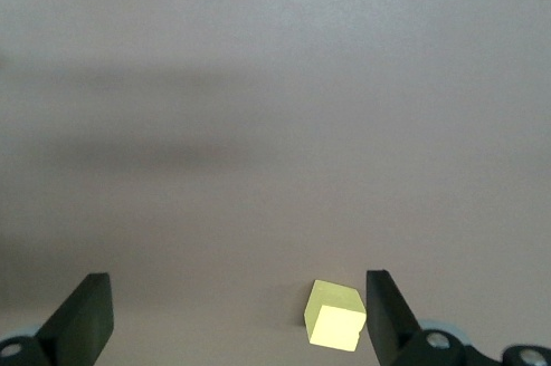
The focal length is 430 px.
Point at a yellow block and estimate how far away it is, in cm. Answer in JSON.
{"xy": [334, 314], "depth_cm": 55.4}
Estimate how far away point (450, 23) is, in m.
0.54
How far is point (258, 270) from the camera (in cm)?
59.9
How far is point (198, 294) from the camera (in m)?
0.60
